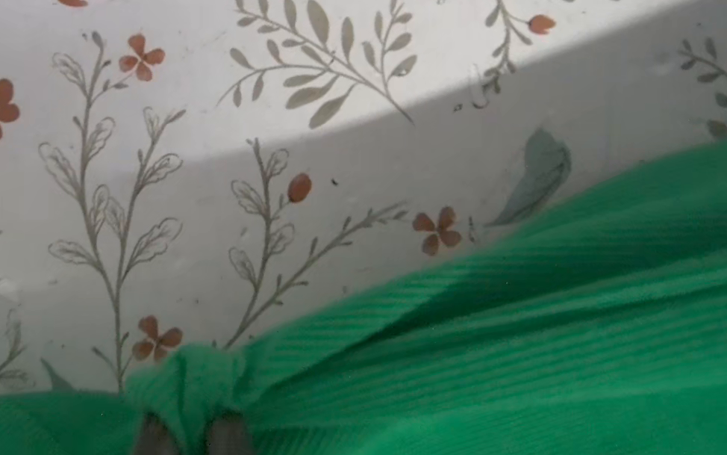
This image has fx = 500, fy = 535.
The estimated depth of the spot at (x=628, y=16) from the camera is 0.153 m.
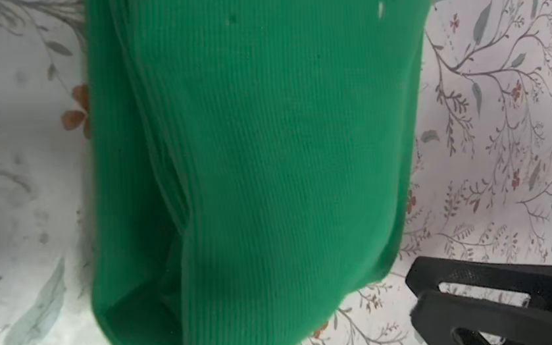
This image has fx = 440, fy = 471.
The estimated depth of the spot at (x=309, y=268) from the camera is 0.137 m.
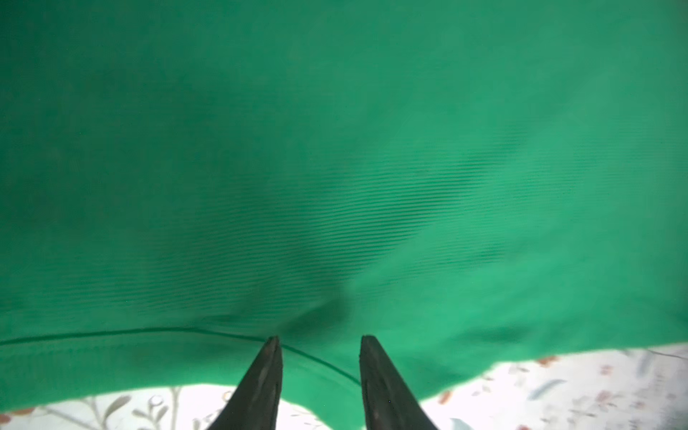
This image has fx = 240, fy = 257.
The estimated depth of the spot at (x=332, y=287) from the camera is 0.106 m.
